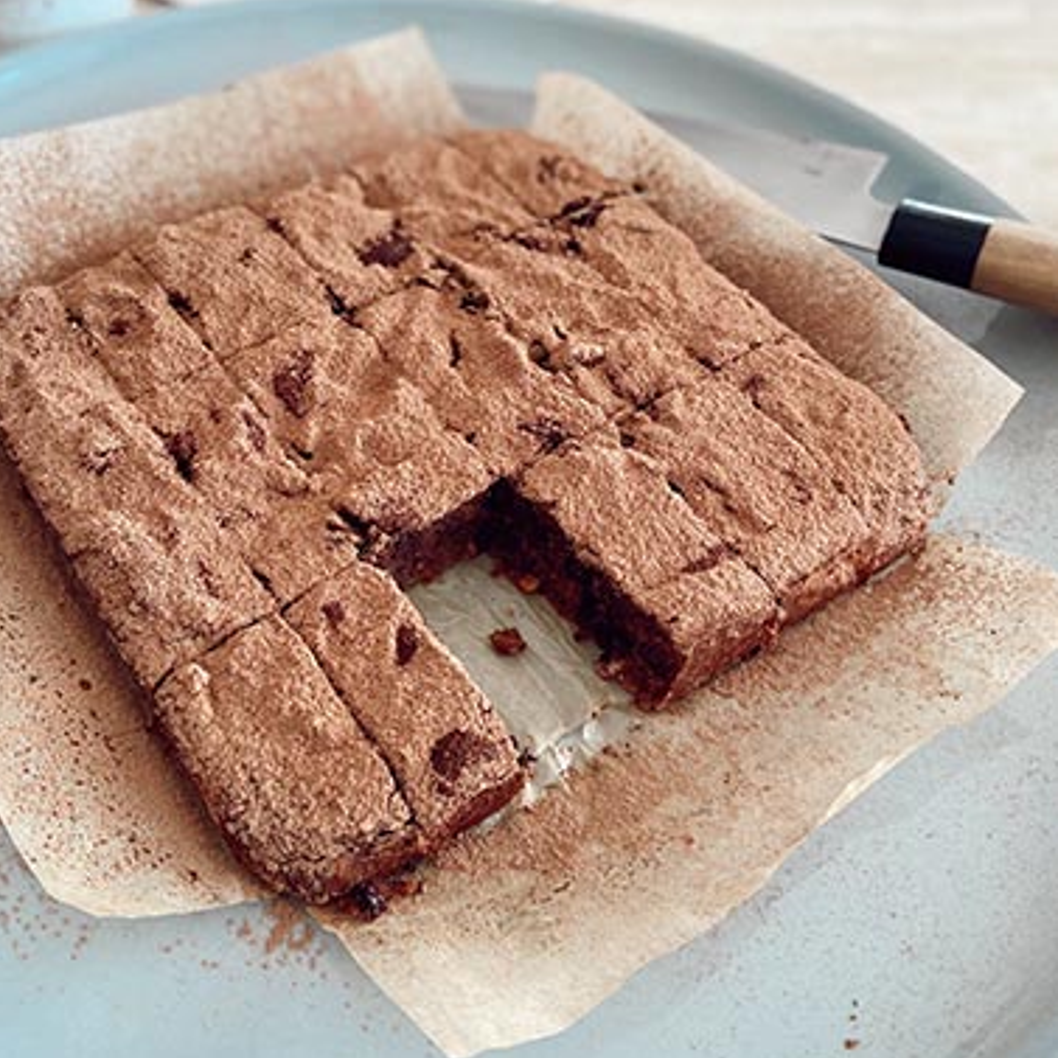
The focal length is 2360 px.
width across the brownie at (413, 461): 18.3 centimeters
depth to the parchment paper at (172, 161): 71.5 centimeters
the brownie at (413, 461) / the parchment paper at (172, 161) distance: 14.6 centimeters
